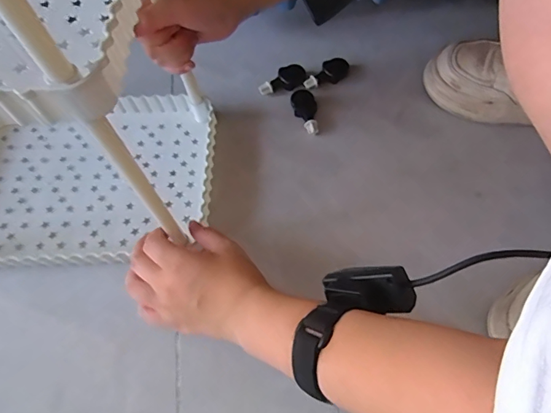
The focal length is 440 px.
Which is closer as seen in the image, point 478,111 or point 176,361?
point 176,361

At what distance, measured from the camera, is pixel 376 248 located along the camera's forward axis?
47.2 centimetres

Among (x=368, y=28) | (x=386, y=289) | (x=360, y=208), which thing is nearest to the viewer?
(x=386, y=289)

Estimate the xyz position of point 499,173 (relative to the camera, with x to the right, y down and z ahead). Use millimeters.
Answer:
(262, -39, 487)

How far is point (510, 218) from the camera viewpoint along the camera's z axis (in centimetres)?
45.9

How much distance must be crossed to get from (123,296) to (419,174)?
345 mm

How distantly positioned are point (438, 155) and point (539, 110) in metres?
0.39

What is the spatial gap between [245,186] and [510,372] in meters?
0.37

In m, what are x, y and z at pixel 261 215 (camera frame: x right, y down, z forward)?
(-0.014, 0.009, 0.497)

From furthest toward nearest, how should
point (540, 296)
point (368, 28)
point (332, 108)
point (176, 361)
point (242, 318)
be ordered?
point (368, 28), point (332, 108), point (176, 361), point (242, 318), point (540, 296)

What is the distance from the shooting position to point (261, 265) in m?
0.47

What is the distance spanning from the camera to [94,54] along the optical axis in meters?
0.29

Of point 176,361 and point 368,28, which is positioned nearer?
point 176,361

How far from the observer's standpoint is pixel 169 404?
1.382 feet

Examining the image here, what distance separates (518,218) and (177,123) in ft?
1.37

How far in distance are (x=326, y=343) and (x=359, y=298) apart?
4.5cm

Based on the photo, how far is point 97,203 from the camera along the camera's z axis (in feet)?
1.69

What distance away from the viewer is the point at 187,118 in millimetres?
562

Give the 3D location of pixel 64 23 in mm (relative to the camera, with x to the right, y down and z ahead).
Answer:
(-139, -123, 304)

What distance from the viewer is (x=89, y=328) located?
0.46 meters

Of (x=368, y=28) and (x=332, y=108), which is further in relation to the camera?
(x=368, y=28)

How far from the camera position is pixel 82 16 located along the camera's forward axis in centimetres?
30.6

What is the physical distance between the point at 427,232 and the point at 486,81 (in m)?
0.19
